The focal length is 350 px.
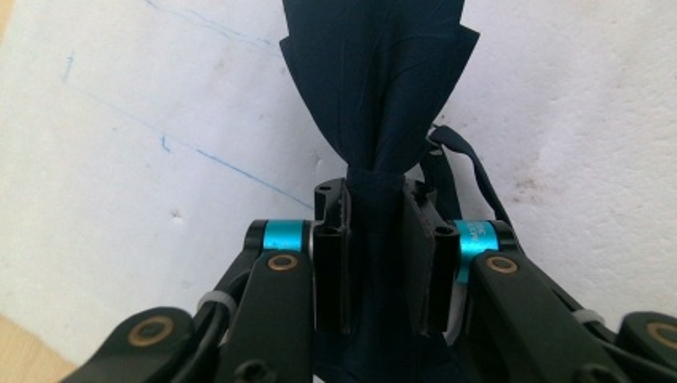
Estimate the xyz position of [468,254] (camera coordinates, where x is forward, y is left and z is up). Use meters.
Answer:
(0.077, -0.029, -0.014)

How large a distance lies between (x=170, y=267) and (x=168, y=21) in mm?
117

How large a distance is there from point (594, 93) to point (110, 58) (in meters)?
0.21

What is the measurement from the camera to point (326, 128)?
86 mm

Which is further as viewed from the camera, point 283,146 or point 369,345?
point 283,146

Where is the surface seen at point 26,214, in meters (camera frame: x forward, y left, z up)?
(0.188, 0.171, -0.013)

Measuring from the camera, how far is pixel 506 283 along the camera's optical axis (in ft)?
0.21

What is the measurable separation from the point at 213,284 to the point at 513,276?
136mm

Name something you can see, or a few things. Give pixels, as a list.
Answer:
- dark navy fabric bow tie (376, 88)

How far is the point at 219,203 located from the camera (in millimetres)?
160

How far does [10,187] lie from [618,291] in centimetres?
29.2

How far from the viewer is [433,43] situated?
7.5 centimetres

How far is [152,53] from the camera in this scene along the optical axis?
164 millimetres

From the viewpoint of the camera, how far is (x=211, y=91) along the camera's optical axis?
158 millimetres

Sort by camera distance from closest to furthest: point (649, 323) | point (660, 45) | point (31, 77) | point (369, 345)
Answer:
1. point (649, 323)
2. point (369, 345)
3. point (660, 45)
4. point (31, 77)

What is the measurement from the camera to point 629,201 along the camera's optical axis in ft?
0.40

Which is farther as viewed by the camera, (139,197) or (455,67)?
(139,197)

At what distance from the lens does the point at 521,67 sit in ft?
0.42
